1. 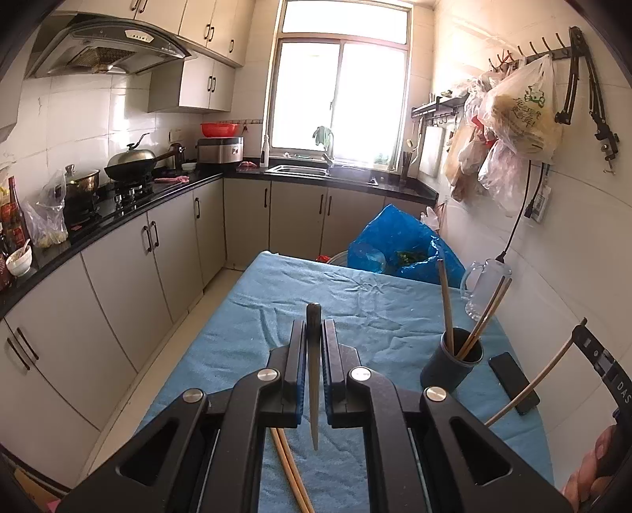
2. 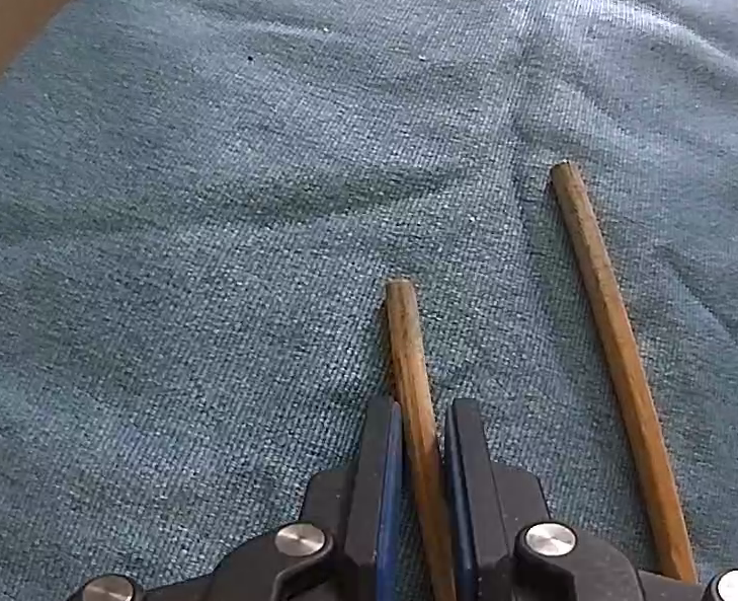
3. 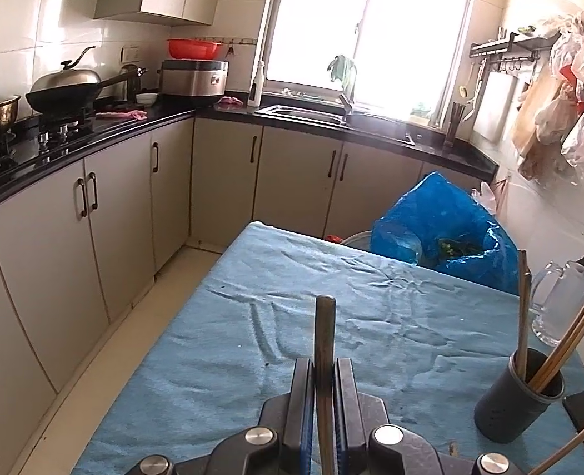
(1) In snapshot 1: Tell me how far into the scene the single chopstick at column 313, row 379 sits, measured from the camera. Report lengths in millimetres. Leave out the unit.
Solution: 123
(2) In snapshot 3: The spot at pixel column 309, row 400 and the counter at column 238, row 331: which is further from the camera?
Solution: counter at column 238, row 331
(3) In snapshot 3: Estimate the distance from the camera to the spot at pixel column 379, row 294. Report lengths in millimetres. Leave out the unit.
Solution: 545
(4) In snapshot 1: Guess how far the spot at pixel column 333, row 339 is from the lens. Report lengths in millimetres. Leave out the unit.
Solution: 99
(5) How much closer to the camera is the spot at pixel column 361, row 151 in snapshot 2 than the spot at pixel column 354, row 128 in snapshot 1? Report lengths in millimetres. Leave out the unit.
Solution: 1663
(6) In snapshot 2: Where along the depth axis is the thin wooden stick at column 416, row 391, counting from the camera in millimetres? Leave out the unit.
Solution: 128
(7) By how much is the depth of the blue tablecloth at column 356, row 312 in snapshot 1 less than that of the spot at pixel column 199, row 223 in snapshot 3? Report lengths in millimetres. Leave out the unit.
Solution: 1319
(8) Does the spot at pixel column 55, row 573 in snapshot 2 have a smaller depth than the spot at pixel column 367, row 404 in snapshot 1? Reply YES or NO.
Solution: NO
